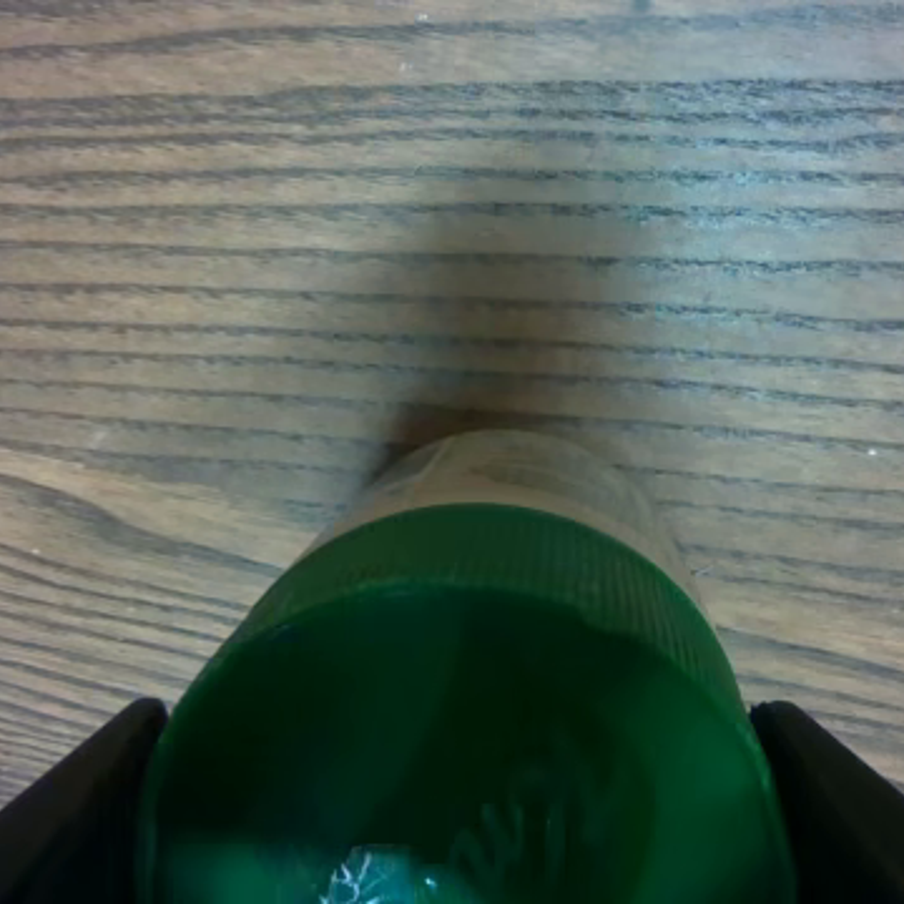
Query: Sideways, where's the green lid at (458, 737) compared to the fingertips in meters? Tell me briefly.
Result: Approximately 0.002 m left.
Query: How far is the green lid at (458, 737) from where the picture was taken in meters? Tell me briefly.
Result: About 0.071 m.
